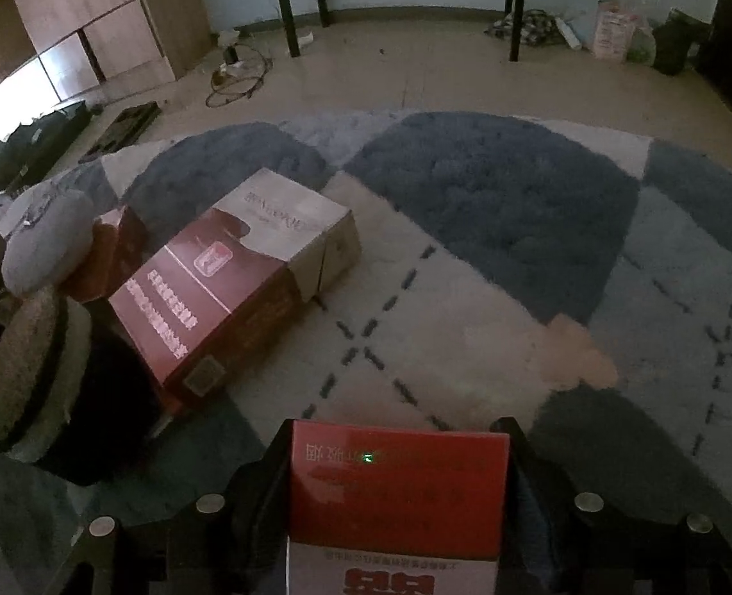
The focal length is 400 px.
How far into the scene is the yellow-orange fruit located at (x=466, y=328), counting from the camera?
Not visible

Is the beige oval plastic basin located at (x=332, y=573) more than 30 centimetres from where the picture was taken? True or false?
Not found

What's the z-distance of the spot at pixel (x=202, y=113) from the camera?
Roughly 122.3 centimetres

Is a red-and-white box visible? True or false?
True

Where in the image do you see the rug, and how far from the camera (in centimeters)?
(x=681, y=295), 12.6 centimetres

